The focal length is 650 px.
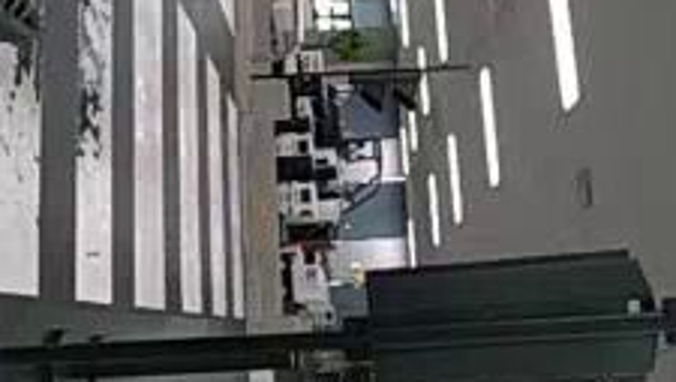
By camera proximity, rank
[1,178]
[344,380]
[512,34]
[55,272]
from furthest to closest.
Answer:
[344,380]
[512,34]
[55,272]
[1,178]

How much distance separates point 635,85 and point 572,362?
8.039ft

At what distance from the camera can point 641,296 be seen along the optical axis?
1.703m

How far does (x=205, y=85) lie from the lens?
17.933 ft

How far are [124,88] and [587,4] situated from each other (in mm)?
2946

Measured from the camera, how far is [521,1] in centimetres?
581.4

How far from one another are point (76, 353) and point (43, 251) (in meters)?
0.834

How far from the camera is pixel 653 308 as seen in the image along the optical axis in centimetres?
169.7

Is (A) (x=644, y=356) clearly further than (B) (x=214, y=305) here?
No

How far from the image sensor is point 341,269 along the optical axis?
376.99 inches

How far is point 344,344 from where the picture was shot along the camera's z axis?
1627 mm

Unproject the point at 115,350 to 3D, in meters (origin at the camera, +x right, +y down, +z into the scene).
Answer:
(-0.583, 0.417, 1.641)

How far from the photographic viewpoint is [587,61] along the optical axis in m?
4.437

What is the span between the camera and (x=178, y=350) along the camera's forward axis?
164.1cm

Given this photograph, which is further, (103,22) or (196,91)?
(196,91)

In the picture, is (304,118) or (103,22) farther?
(304,118)

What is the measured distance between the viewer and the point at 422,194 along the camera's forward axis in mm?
9237

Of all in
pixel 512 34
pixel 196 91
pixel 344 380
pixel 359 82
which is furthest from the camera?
pixel 344 380

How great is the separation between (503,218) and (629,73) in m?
3.087

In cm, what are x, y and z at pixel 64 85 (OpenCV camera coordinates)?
(-114.0, -43.8, 264.4)

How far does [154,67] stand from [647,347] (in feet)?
10.531

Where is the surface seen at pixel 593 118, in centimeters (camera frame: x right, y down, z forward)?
(161.6, -45.4, 435.0)

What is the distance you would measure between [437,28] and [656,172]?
18.066ft
